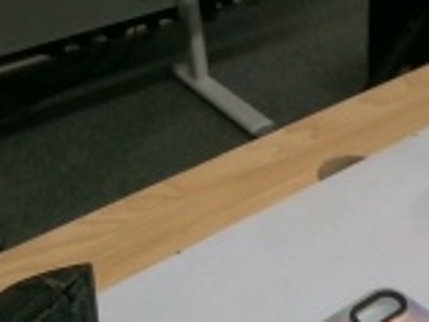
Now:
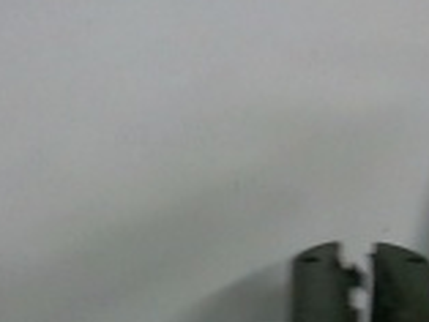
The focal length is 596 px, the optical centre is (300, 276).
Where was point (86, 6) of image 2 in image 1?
out of view
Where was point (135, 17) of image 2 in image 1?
out of view
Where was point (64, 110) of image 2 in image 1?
out of view
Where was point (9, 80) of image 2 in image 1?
out of view
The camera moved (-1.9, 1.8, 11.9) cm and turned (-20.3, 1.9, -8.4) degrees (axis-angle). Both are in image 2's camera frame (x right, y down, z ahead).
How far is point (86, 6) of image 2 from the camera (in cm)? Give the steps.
Same point in image 1: out of view, so can't triangulate
Depth by eye: about 15.6 cm
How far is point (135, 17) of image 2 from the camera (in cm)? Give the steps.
Same point in image 1: out of view, so can't triangulate
Depth by eye: about 15.6 cm
